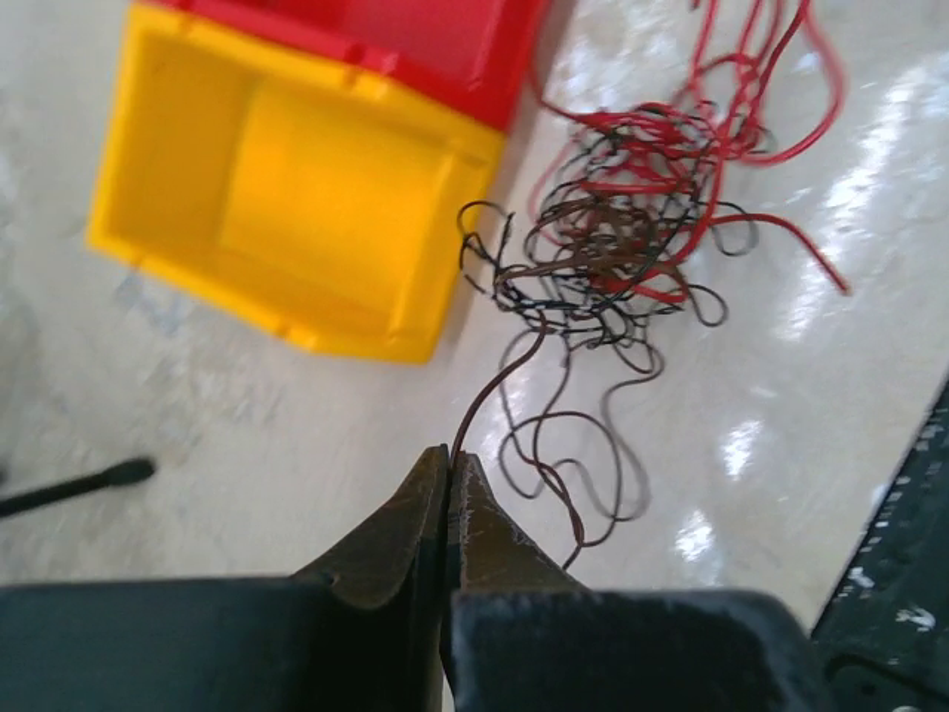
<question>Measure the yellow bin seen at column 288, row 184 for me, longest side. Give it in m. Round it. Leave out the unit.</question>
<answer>0.18</answer>
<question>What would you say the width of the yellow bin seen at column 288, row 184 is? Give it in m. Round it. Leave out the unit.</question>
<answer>0.12</answer>
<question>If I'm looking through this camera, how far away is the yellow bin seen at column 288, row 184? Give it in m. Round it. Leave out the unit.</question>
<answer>0.34</answer>
